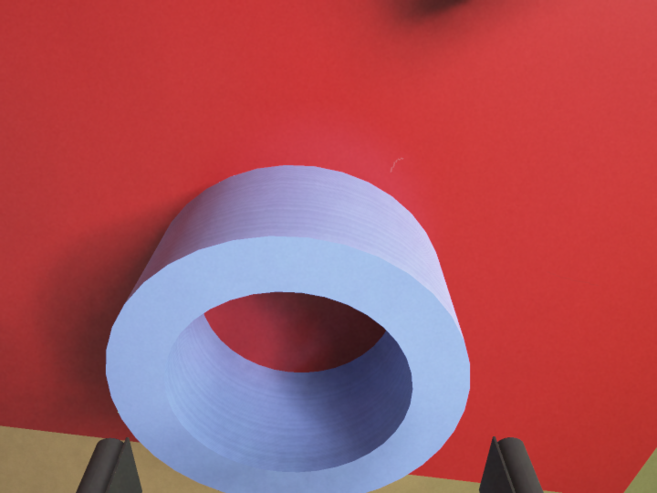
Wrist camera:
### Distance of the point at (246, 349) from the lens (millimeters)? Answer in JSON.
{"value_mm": 217}

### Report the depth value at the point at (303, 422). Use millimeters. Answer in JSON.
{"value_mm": 200}

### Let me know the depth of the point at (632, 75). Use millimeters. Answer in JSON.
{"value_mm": 160}

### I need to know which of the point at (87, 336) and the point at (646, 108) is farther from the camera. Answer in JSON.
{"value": "point at (87, 336)"}

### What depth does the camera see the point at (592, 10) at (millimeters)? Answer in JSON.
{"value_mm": 151}

